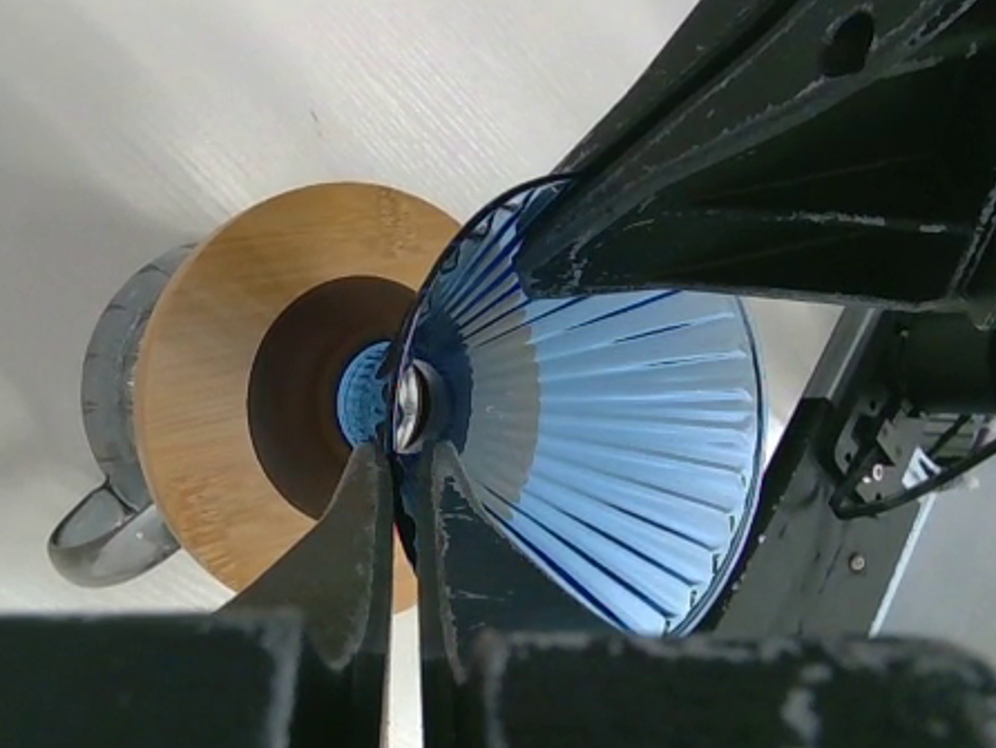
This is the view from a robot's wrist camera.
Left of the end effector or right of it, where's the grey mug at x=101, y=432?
Left, that's it.
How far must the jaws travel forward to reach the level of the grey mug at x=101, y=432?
8.3 cm forward.
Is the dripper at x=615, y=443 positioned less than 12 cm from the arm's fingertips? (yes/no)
Yes
